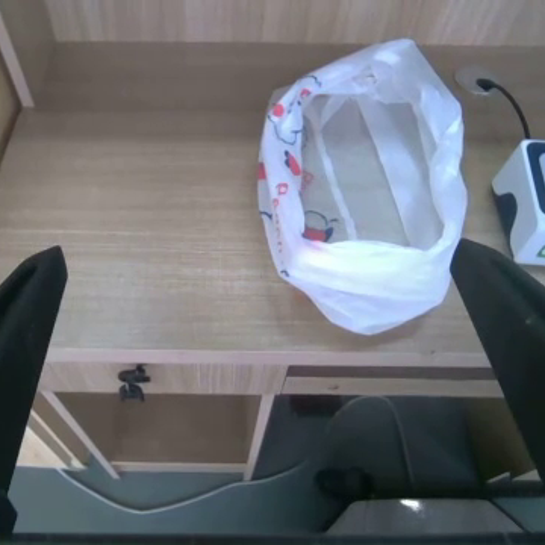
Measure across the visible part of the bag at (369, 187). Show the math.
Actual size ≈ 19.0 cm
Edges: (258, 194), (463, 182)
Size in the image = √((463 - 258)² + (194 - 182)²) = 205 px
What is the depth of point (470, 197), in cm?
52.7
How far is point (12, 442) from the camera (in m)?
0.098
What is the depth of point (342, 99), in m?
0.575
